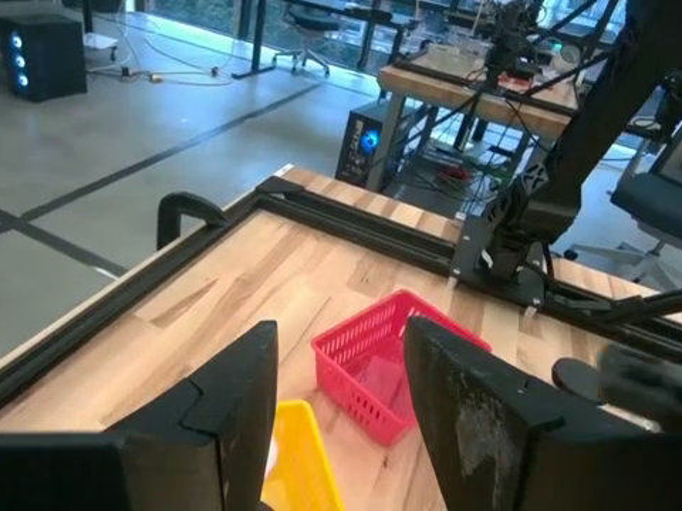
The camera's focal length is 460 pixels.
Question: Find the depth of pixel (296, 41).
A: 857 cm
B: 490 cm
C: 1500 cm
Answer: B

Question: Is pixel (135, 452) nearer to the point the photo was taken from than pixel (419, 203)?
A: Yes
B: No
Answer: A

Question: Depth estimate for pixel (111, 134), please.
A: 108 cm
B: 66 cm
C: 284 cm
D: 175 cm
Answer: C

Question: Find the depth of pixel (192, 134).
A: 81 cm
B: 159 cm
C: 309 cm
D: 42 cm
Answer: C

